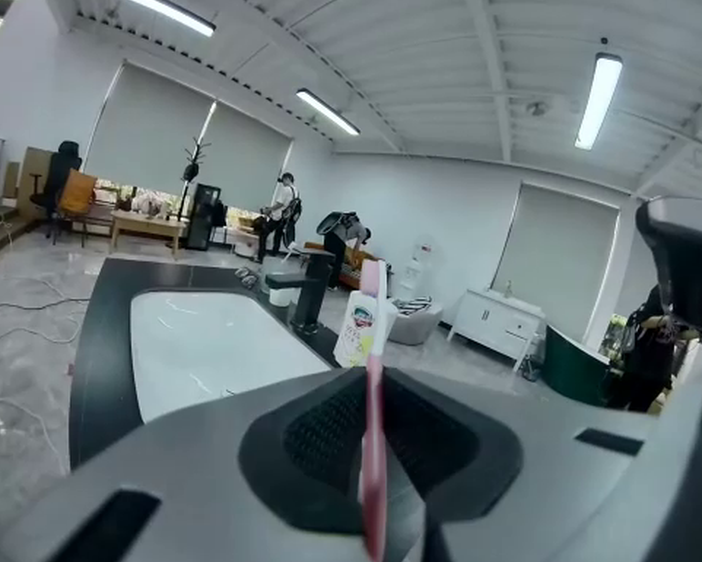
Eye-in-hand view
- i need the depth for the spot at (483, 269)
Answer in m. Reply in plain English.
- From the viewpoint of this photo, the spot at (483, 269) is 2.98 m away.
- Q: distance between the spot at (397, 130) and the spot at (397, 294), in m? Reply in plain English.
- The distance separating the spot at (397, 130) and the spot at (397, 294) is roughly 2.82 m.
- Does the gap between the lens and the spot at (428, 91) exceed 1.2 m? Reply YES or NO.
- YES
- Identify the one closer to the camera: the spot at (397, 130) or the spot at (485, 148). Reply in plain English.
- The spot at (397, 130) and the spot at (485, 148) differ in depth, and the closer of them is the spot at (485, 148).
